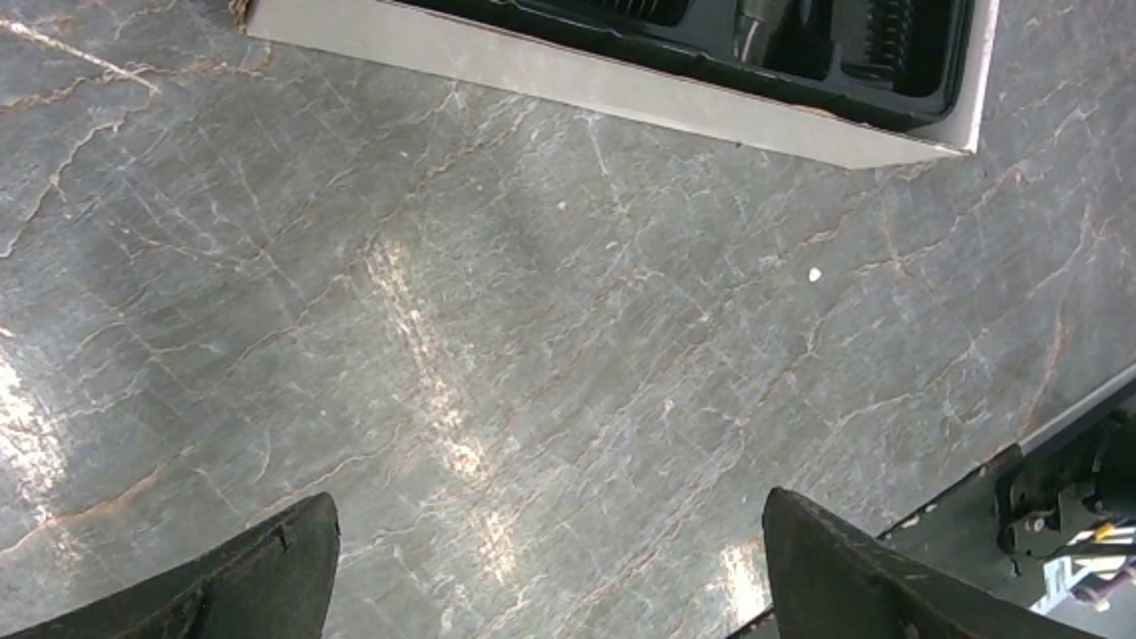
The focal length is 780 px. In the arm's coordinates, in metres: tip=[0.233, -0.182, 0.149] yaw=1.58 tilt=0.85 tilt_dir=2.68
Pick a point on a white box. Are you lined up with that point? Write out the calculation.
White box: pixel (283, 8)
Spot straight below the gripper: (370, 411)
Offset right in the picture ~ -0.029 m
Offset up in the picture ~ 0.118 m
Picture right, in the arm's axes = (cos(yaw), sin(yaw)) = (cos(1.58), sin(1.58)) = (-0.009, 1.000)
Picture up, in the arm's axes = (-sin(yaw), cos(yaw)) = (-1.000, -0.009)
Move = offset right * picture right + offset up * picture up = -0.029 * (-0.009, 1.000) + 0.118 * (-1.000, -0.009) = (-0.118, -0.030) m
Target = tip + move = (0.233, -0.182) + (-0.118, -0.030) = (0.115, -0.212) m
Distance to move = sqrt((-0.118)**2 + (-0.030)**2) = 0.122 m
Lined up (within 0.02 m)? 0.122 >= 0.02, so no
